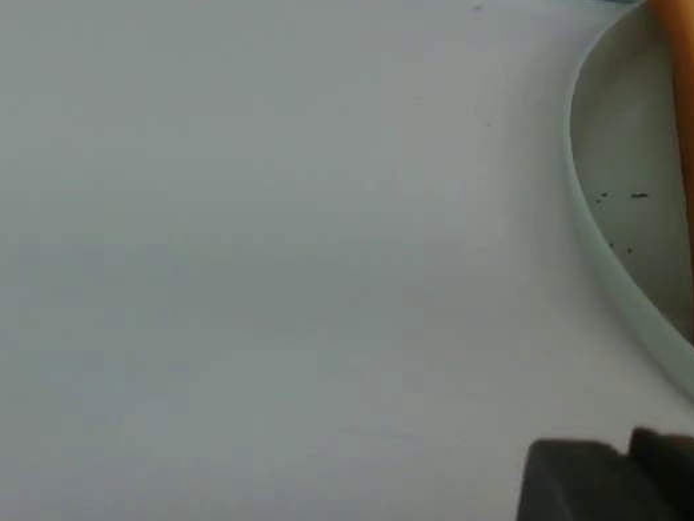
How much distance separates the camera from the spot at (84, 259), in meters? 0.28 meters
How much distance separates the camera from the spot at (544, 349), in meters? 0.28 meters
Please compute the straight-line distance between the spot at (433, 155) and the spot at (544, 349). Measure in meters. 0.06 meters
